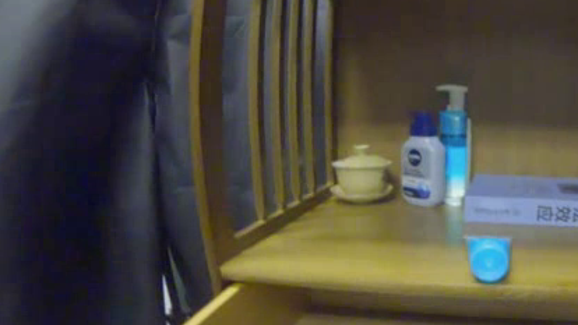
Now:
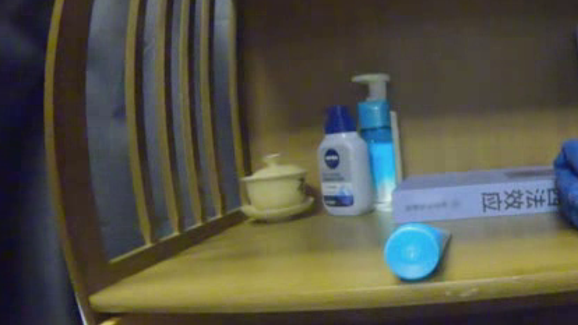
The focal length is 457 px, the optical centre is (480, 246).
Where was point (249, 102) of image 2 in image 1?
[340, 92]
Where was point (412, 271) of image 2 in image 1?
[485, 276]
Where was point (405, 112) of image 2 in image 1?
[478, 118]
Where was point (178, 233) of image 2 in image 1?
[281, 211]
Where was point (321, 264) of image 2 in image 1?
[402, 254]
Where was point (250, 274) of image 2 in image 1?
[353, 258]
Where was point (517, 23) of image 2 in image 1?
out of view
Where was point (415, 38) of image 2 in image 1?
[495, 54]
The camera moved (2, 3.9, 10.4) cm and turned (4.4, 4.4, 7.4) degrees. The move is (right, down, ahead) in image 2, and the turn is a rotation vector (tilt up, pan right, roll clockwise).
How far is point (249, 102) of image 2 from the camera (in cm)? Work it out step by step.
In image 1: (340, 92)
Lens distortion: too large to triangulate
Depth by eye ≈ 54.3 cm
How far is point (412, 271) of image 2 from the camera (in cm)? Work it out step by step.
In image 1: (485, 276)
Lens distortion: small
Corrected for the turn = (485, 276) rotated by (-4.4, -4.4, -7.4) degrees = (456, 313)
Shift in x = 456 - 412 = 44 px
Pixels from centre = 456 - 480 = -24 px
Depth = (focal length × move right - pixels from centre × move ahead) / shift = (457 × 2 - (-24) × 10.4) / 44 = (914 - (-249.6)) / 44 = 1163.6 / 44 = 26.4 cm
